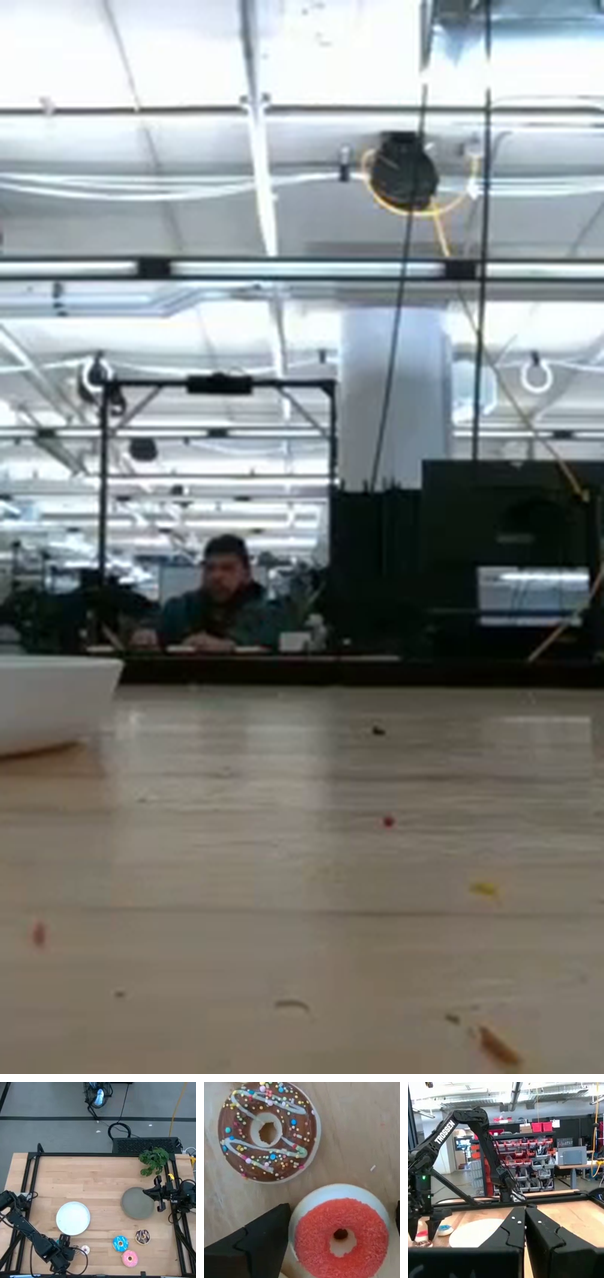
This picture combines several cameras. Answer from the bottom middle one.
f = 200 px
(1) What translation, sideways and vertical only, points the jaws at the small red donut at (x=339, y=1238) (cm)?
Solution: left 0.2 cm / down 0.6 cm
